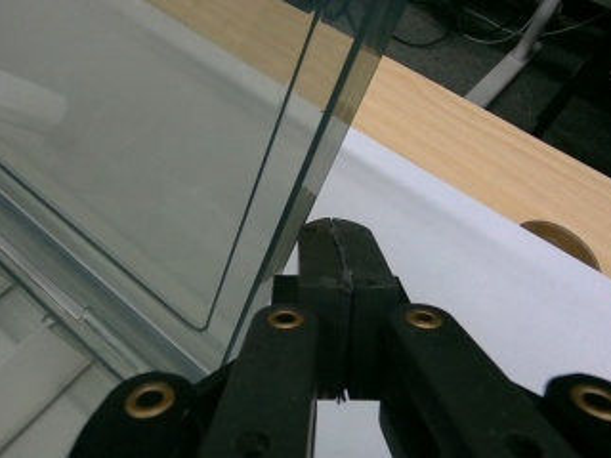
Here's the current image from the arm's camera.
please estimate depth for the spot at pixel (405,432)
(in cm) Roughly is fine. Tell me briefly.
Answer:
Maybe 7cm.
Does the spot at pixel (440,300) fall at a range of less than 40cm from the camera? True or false?
Answer:
True
Of the spot at pixel (552,319) and the spot at pixel (21,401), which sits deeper in the scene? Answer in a sentence.
Answer:
The spot at pixel (552,319), it's more distant.
Depth to the spot at pixel (440,287), please. (in cm) Roughly is fine. Answer in a sentence.
Answer:
It's 18cm away.
As seen in the photo, which lies farther from the camera: the spot at pixel (447,298) or the spot at pixel (12,390)? Answer in a sentence.
Answer:
The spot at pixel (447,298) is further.
How far does the spot at pixel (12,390) sit from the spot at pixel (447,298) (cm)? Roughly is fine. Tell me briefly.
Answer:
Roughly 16cm in a straight line.
how far is the spot at pixel (21,401) from the spot at pixel (405,432) in real life
(in cm) Roughly is fine. Answer in a sentence.
Answer:
It comes to 12cm.
